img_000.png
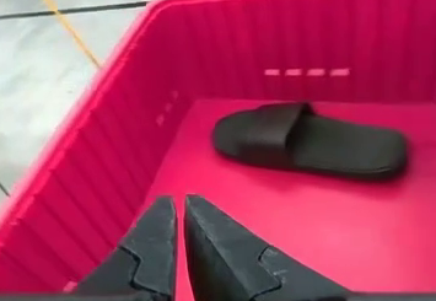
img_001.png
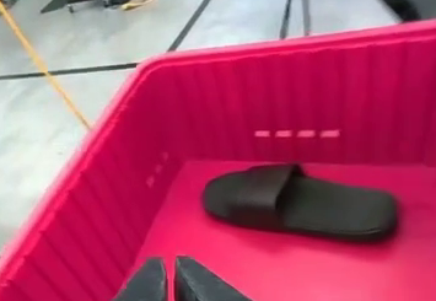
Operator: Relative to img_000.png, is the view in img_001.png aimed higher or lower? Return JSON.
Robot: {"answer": "higher"}
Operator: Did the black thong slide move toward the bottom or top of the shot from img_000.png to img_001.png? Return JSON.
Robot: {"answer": "bottom"}
